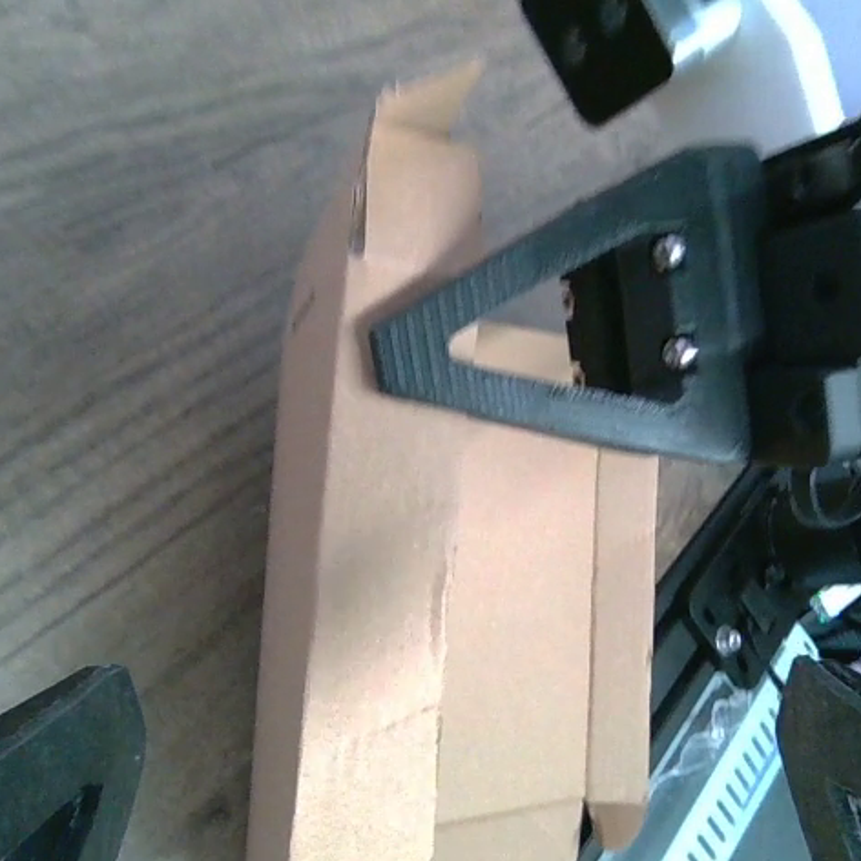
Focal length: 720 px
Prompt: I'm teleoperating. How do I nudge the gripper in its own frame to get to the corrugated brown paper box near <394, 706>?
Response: 0.013 meters left, then 0.037 meters down, then 0.036 meters forward.

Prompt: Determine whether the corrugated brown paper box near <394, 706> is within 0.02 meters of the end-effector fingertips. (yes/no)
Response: No.

